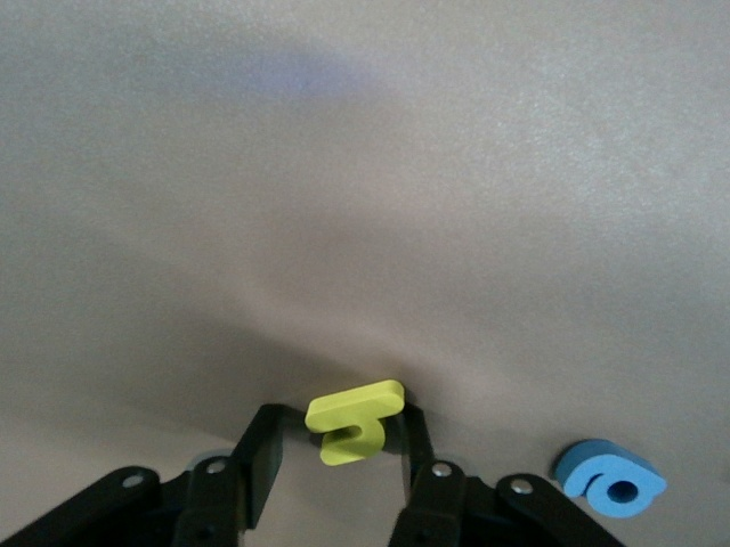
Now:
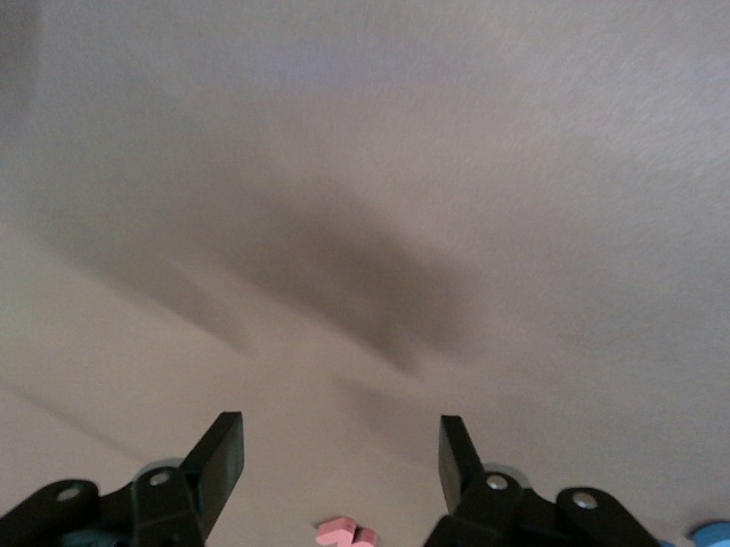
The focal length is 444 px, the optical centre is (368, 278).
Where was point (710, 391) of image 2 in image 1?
[504, 264]
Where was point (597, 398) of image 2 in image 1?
[383, 307]
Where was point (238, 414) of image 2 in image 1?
on the gripper
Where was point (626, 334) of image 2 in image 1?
[383, 206]
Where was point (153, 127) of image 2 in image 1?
out of view
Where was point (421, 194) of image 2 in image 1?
[68, 55]
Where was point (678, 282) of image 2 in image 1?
[414, 118]
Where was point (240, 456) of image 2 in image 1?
on the gripper
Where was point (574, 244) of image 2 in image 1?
[277, 90]
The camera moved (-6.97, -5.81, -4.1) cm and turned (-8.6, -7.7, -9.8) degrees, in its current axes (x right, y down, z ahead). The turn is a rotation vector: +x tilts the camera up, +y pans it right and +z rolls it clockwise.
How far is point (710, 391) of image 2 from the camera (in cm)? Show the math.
Match in image 1: (504, 264)
Lens distortion: small
With the camera's turn undone = (504, 264) rotated by (8.6, 7.7, 9.8) degrees = (581, 225)
Disparity in y = 225 - 391 = -166 px
Pixels from centre = 225 - 278 = -53 px
Depth = (focal length * move down - pixels from centre * move ahead) / disparity = (444 * (-5.81) - (-53) * (-4.1)) / (-166) = (-2579.64 - 217.3) / (-166) = -2796.94 / (-166) = 16.8 cm
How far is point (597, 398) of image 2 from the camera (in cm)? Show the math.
Match in image 1: (383, 307)
Lens distortion: small
With the camera's turn undone = (383, 307) rotated by (8.6, 7.7, 9.8) degrees = (444, 248)
Disparity in x = 444 - 597 = -153 px
Pixels from centre = 444 - 368 = 76 px
Depth = (focal length * move right - pixels from centre * move ahead) / disparity = (444 * (-6.97) - 76 * (-4.1)) / (-153) = (-3094.68 - (-311.6)) / (-153) = -2783.08 / (-153) = 18.2 cm
